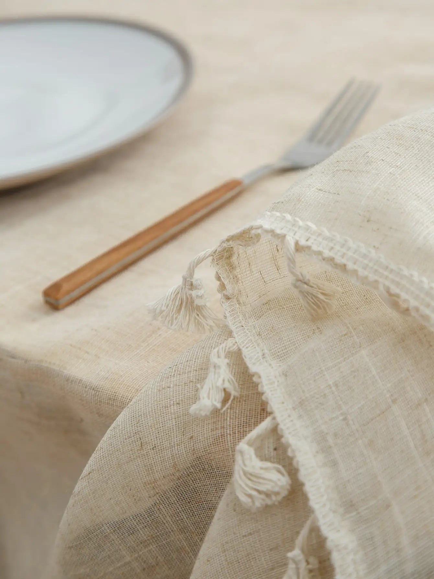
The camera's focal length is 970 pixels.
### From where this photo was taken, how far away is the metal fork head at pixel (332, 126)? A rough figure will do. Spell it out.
eighteen inches

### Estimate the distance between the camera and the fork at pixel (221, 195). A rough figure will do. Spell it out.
sixteen inches

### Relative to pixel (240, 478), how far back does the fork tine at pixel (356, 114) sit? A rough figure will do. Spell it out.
seven inches

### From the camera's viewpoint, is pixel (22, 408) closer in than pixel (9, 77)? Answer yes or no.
yes

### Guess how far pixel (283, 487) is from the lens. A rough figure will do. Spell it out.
eleven inches

